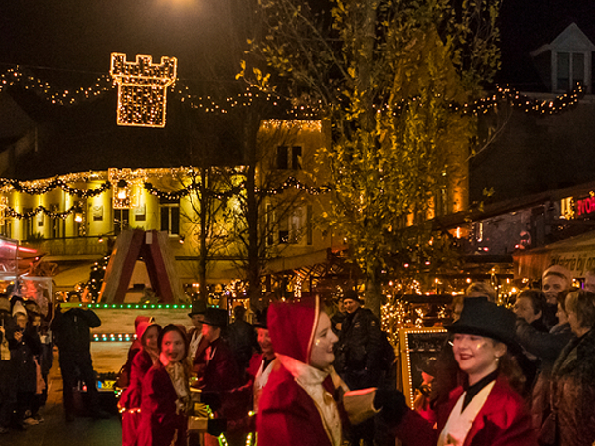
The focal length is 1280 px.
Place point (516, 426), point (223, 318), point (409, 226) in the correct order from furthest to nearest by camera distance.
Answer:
point (409, 226), point (223, 318), point (516, 426)

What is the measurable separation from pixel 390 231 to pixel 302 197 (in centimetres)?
2169

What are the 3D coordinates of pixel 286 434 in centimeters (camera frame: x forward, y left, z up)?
(505, 4, -84)

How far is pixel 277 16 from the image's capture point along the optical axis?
1880cm

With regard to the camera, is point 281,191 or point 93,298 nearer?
point 93,298

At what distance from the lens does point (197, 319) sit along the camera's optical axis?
49.3 feet

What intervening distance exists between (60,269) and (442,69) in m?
42.6

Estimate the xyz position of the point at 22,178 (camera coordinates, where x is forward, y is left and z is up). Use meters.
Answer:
(60.19, 12.67, 2.06)

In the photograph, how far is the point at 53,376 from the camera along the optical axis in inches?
1119

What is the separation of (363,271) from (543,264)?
10.4 ft

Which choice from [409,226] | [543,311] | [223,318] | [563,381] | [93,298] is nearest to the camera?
[563,381]

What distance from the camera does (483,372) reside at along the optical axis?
16.6 feet

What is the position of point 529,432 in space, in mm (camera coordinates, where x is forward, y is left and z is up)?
(4813, -885, -800)

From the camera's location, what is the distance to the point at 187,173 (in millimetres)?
44927

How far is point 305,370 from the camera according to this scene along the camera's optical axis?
5.22 meters

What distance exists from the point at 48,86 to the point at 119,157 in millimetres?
35473

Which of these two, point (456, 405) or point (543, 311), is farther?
point (543, 311)

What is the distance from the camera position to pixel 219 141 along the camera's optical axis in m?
36.4

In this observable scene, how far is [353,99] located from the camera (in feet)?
56.5

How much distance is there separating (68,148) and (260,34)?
35899 mm

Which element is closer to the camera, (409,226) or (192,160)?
(409,226)

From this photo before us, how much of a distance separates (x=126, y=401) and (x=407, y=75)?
28.4 feet

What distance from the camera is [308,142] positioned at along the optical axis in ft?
163
